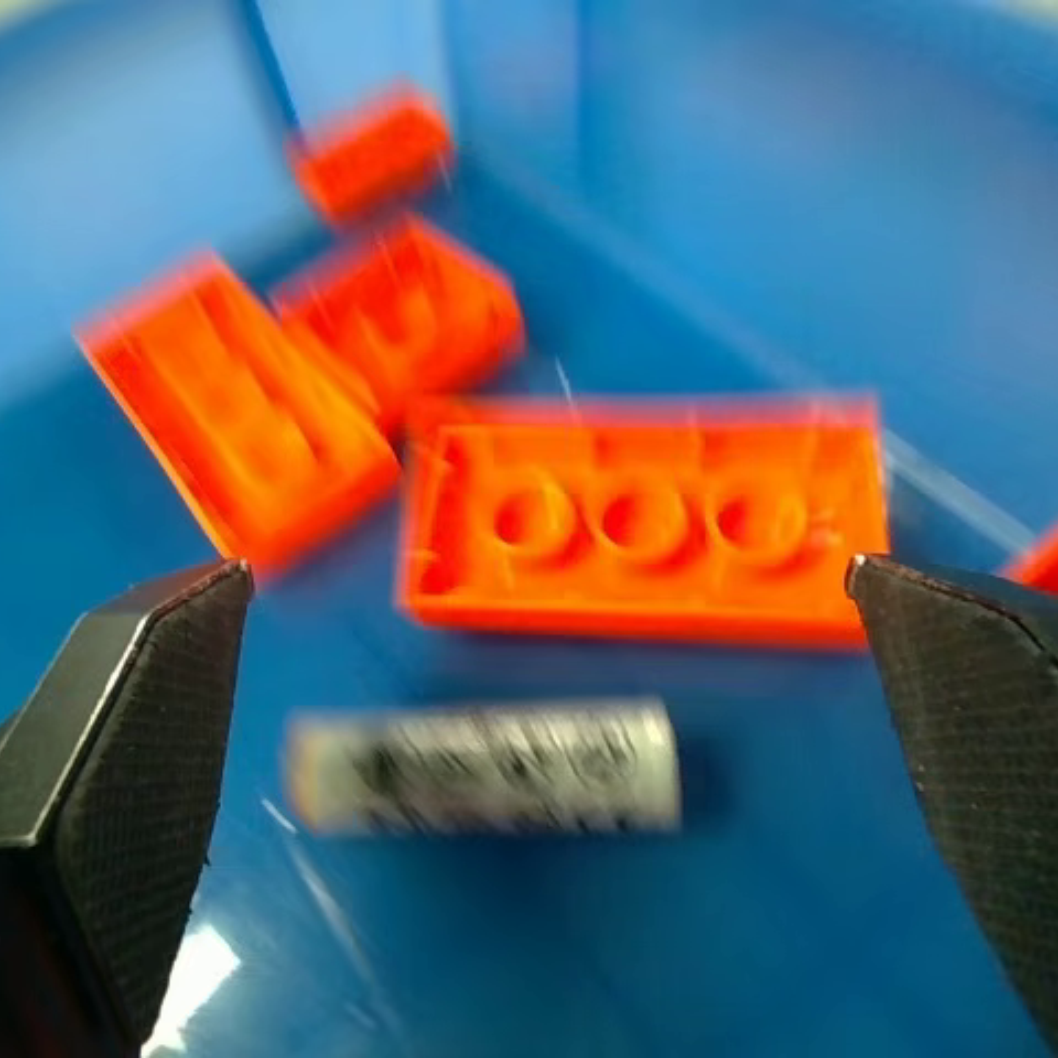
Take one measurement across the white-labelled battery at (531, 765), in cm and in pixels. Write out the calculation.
True size ≈ 5.3 cm
Opposite edges: (287, 771), (677, 763)
Apparent size = sqrt((677 - 287)^2 + (771 - 763)^2) = 390 px
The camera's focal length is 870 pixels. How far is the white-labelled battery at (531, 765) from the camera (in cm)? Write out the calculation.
Distance from the camera = focal length * true size / apparent size = 870 * 5.3 / 390 = 11.8 cm
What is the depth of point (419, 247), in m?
0.164
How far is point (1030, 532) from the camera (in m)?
0.127
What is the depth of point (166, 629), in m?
0.078
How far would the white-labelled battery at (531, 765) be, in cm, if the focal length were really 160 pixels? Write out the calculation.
Distance from the camera = focal length * true size / apparent size = 160 * 5.3 / 390 = 2.2 cm
